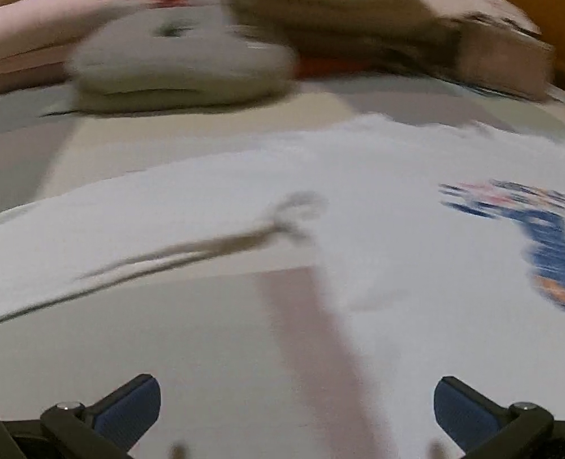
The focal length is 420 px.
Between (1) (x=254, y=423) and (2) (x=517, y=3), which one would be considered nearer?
(1) (x=254, y=423)

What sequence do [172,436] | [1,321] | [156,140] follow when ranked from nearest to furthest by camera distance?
[172,436] → [1,321] → [156,140]

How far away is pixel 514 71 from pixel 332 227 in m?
0.658

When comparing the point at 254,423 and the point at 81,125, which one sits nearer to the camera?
the point at 254,423

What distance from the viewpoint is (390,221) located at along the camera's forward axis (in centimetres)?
30.0

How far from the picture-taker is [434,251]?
0.894ft

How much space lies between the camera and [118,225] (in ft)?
0.930

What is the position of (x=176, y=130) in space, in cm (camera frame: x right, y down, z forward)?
(-11.6, -11.1, 44.7)

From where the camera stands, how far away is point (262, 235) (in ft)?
0.934

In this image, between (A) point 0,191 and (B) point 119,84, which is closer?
(A) point 0,191

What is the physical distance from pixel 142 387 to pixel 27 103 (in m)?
0.655

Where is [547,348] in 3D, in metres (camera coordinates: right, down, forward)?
(0.151, 0.064, 0.198)

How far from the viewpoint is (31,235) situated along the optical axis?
0.906 ft

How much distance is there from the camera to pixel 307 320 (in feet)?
0.721

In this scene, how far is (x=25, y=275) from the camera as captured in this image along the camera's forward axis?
240 millimetres

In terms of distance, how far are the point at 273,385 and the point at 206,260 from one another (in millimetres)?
103

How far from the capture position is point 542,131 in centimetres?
54.3

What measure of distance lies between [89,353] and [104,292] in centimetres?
4.6

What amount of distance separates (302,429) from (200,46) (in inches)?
19.23

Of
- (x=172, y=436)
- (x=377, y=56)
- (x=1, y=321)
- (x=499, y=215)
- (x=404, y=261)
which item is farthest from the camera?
(x=377, y=56)

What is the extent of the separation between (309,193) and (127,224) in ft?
0.446

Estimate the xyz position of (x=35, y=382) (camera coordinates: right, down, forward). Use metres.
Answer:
(-0.125, 0.073, 0.175)

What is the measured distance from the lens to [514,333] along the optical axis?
8.23 inches
